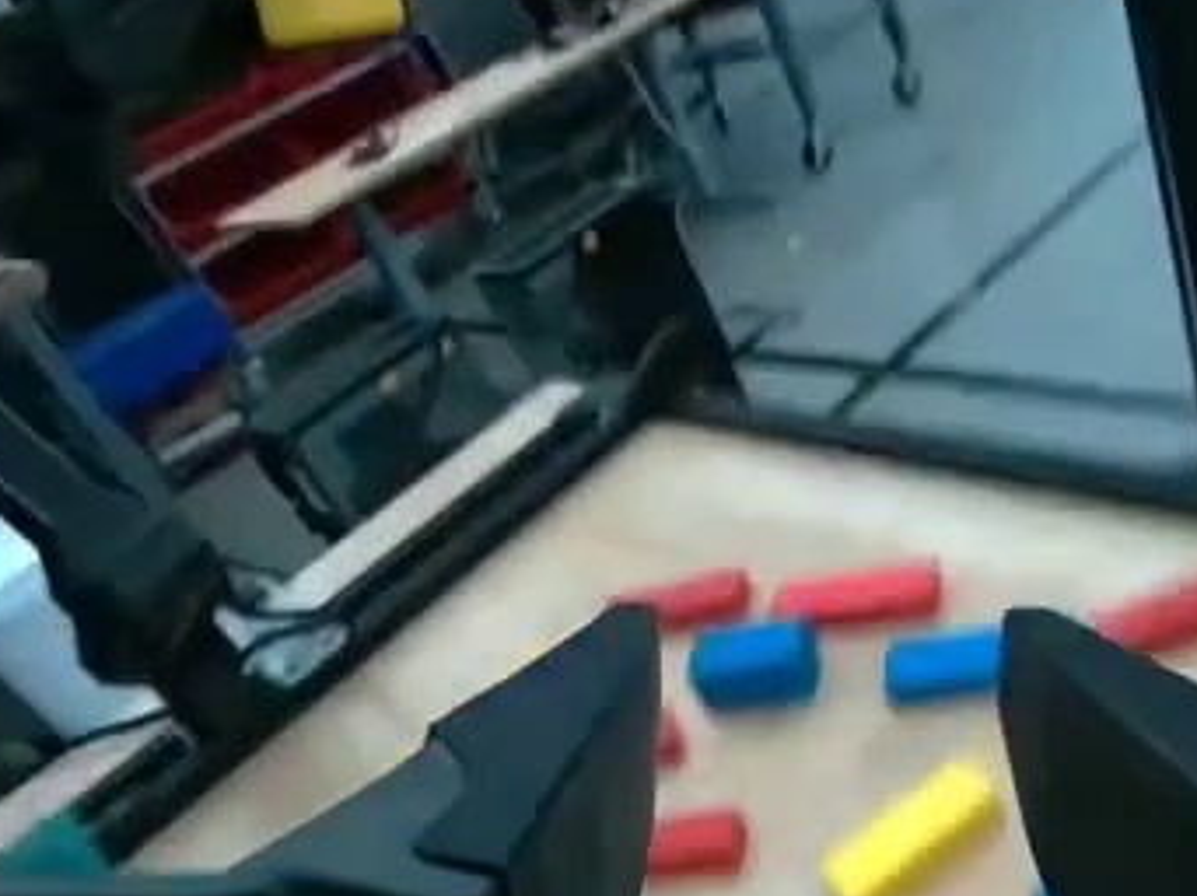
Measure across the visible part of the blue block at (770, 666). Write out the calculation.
Physical span ≈ 6.5 cm
Opposite edges: (691, 666), (817, 666)
Span in pixels = 817 - 691 = 126 px
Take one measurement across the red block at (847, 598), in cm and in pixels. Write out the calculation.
Physical span ≈ 9.4 cm
Opposite edges: (771, 608), (941, 587)
Span in pixels = √((941 - 771)² + (608 - 587)²) = 171 px
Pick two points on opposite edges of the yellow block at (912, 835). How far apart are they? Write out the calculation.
Physical span ≈ 7.7 cm
Opposite edges: (834, 895), (985, 781)
Span in pixels = √((985 - 834)² + (895 - 781)²) = 189 px
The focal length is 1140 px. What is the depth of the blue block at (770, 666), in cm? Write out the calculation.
Distance = focal length × physical span / span in pixels = 1140 × 6.5 / 126 = 58.8 cm
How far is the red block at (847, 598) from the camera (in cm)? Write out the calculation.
Distance = focal length × physical span / span in pixels = 1140 × 9.4 / 171 = 62.7 cm
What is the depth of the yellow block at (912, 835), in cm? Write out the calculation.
Distance = focal length × physical span / span in pixels = 1140 × 7.7 / 189 = 46.4 cm
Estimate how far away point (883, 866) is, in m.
0.45
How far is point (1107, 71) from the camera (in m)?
3.76
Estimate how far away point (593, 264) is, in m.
2.85
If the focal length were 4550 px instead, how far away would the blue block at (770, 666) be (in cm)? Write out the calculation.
Distance = focal length × physical span / span in pixels = 4550 × 6.5 / 126 = 234.7 cm
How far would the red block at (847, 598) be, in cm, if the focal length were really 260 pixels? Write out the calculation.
Distance = focal length × physical span / span in pixels = 260 × 9.4 / 171 = 14.3 cm
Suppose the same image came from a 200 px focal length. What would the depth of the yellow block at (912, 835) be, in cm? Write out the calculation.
Distance = focal length × physical span / span in pixels = 200 × 7.7 / 189 = 8.1 cm
